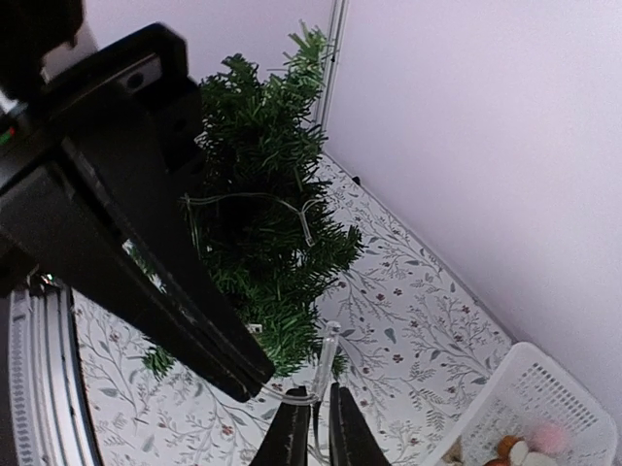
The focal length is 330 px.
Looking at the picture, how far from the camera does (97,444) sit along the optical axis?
32.3 centimetres

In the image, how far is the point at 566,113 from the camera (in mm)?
385

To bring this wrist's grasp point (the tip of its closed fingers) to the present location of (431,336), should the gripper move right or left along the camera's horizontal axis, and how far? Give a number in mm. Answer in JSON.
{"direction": "right", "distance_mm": 208}

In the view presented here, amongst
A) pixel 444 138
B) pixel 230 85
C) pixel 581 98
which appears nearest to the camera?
pixel 230 85

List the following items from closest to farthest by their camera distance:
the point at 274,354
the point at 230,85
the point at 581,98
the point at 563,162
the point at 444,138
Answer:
the point at 230,85 < the point at 274,354 < the point at 581,98 < the point at 563,162 < the point at 444,138

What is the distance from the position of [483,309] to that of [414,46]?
56.5 centimetres

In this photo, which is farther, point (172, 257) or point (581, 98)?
point (581, 98)

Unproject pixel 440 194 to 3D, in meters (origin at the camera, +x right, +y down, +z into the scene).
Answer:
(0.272, -0.077, 0.664)

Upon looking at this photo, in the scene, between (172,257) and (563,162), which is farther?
(563,162)

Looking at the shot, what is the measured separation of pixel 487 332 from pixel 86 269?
2.149 feet

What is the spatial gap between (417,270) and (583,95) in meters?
0.458

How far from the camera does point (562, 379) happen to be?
14.89 inches

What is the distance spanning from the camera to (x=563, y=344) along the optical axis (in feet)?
1.539

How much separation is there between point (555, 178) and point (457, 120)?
0.728 ft

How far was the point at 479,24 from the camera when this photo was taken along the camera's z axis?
1.504 feet

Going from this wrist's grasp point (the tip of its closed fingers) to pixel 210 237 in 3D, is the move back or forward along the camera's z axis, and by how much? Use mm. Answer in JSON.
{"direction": "forward", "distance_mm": 141}

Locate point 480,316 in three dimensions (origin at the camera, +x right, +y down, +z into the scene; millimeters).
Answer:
(334, 169, 585)

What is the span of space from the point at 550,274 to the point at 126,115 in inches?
24.76

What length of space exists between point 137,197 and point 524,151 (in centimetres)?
58.3

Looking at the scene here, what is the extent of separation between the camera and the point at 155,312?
6.8 cm

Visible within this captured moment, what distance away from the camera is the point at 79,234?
0.199ft

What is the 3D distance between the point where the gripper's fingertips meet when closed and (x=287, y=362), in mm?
200

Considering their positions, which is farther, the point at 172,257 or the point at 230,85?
the point at 230,85

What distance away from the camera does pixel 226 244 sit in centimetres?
23.5

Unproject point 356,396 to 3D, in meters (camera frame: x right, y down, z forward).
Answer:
(0.065, 0.245, 0.446)

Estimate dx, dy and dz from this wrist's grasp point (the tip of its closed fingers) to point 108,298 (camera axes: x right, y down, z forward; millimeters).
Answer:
(-47, -37, -29)

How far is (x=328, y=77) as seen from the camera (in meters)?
0.853
